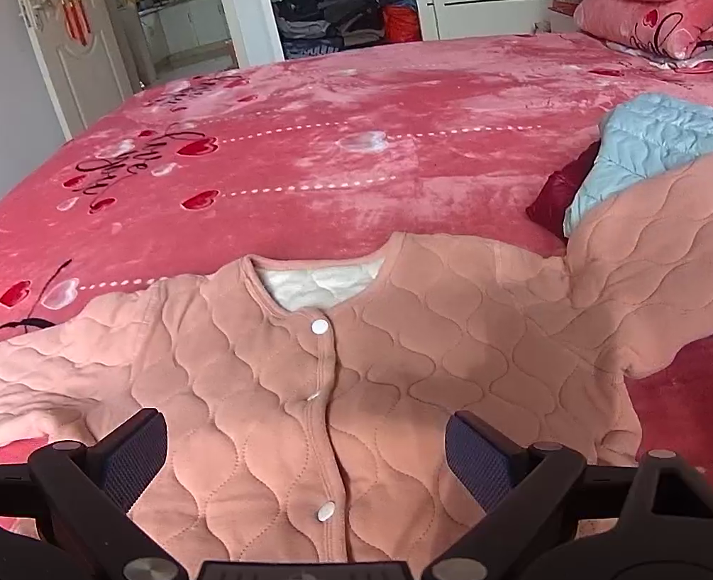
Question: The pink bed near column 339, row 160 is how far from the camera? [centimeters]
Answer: Depth: 53.6 cm.

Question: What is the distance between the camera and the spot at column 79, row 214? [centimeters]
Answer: I'd estimate 53.9 cm.

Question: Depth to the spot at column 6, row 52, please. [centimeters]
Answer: About 177.1 cm.

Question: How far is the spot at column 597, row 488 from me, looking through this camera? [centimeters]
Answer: Looks like 8.6 cm.

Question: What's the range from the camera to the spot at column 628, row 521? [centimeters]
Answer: Somewhere near 6.6 cm.

